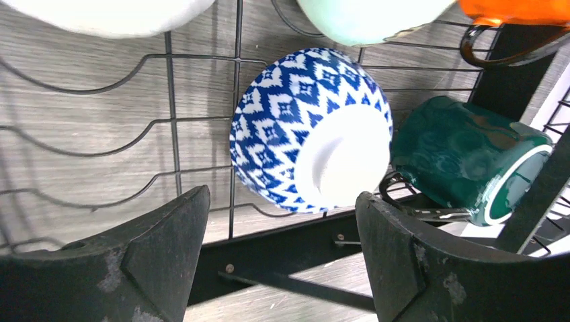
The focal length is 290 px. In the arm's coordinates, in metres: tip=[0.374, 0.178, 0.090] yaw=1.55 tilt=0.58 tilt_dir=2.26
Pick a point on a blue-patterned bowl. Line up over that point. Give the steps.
Blue-patterned bowl: pixel (311, 131)
Where the gripper would land: (261, 171)
Offset right in the picture ≈ 0.025 m
Offset up in the picture ≈ 0.026 m
Picture right, in the arm's axes = (cos(yaw), sin(yaw)) = (cos(1.55), sin(1.55)) = (0.021, 1.000)
Picture up, in the arm's axes = (-sin(yaw), cos(yaw)) = (-1.000, 0.021)
Move = offset right · picture right + offset up · picture up = 0.025 · (0.021, 1.000) + 0.026 · (-1.000, 0.021) = (-0.025, 0.026) m
Goal = tip + move = (0.374, 0.178) + (-0.025, 0.026) = (0.349, 0.204) m
Distance to move = √((-0.025)² + 0.026²) = 0.036 m
Lined up before the move (within 0.02 m)? 0.036 ≥ 0.02, so no
